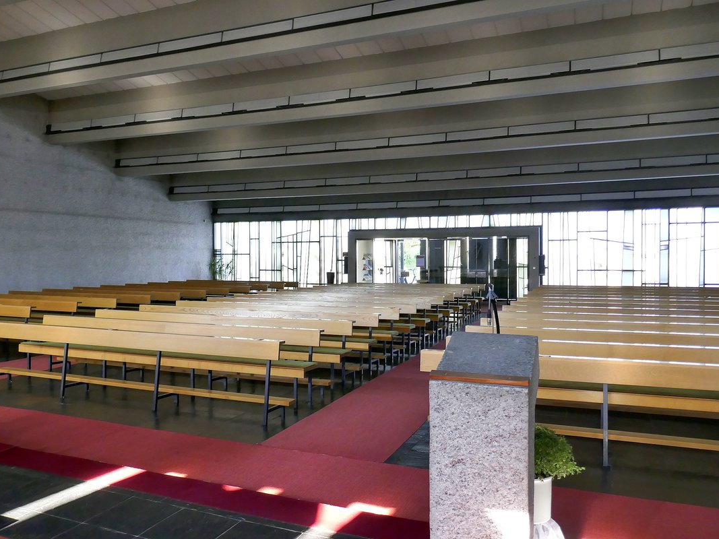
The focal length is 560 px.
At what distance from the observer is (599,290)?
11.9 meters

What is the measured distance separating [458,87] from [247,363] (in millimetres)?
5423

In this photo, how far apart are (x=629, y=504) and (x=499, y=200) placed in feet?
50.4

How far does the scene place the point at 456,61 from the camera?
26.5ft

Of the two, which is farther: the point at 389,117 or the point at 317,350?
the point at 389,117

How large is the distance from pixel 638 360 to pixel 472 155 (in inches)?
410

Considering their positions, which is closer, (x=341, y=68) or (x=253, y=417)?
(x=253, y=417)

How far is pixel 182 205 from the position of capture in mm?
18657

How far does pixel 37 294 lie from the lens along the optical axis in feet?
34.7

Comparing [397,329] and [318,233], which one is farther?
[318,233]

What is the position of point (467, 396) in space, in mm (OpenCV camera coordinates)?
(355, 416, 1823)

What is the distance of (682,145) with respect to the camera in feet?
38.5

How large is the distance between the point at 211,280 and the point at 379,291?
286 inches

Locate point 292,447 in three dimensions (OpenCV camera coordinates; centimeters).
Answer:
(-46, 122, 382)

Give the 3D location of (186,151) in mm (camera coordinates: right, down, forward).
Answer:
(-4190, -2855, 13475)

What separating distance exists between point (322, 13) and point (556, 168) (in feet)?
28.2

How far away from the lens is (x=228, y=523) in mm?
2579

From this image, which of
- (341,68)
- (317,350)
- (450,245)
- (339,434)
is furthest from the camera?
(450,245)

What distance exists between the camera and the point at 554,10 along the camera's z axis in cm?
570

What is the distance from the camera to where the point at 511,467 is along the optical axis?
5.80ft

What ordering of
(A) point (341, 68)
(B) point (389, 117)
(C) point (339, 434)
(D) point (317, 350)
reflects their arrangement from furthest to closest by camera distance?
(B) point (389, 117), (A) point (341, 68), (D) point (317, 350), (C) point (339, 434)

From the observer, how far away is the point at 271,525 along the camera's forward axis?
2546 millimetres

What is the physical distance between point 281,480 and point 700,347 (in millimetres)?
3140
